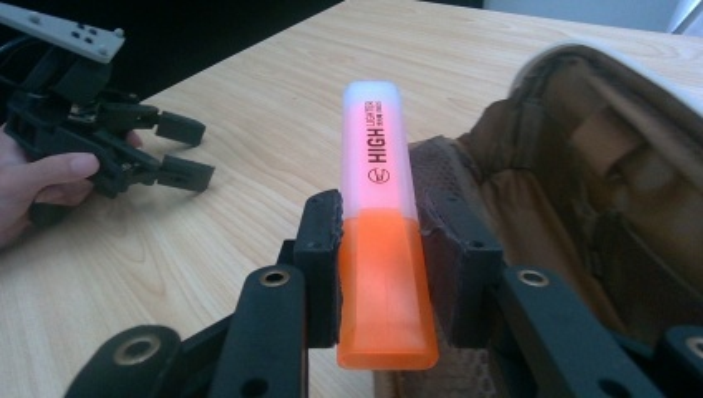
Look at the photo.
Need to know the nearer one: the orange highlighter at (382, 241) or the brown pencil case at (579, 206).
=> The orange highlighter.
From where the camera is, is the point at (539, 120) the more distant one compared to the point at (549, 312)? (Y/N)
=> Y.
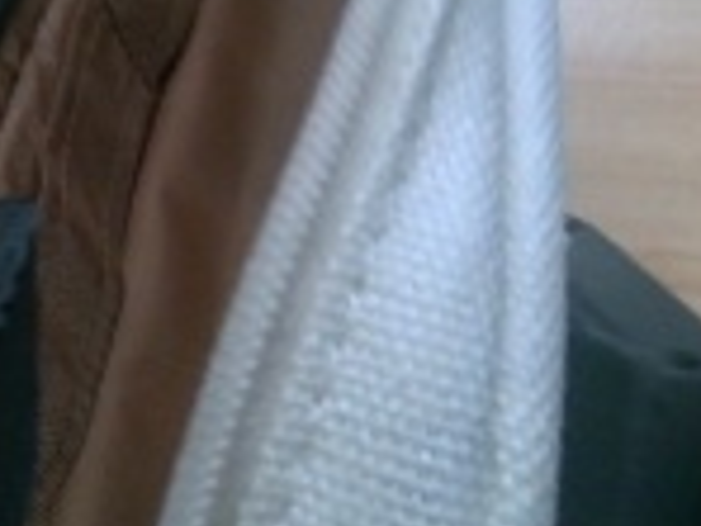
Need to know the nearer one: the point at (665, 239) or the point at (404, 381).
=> The point at (404, 381).
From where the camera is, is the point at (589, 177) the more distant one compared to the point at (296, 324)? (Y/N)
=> Y.
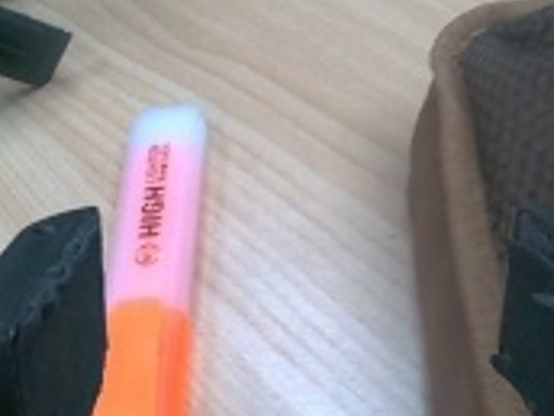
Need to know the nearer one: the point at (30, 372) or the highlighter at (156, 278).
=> The point at (30, 372).
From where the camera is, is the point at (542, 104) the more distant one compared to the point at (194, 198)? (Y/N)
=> N.
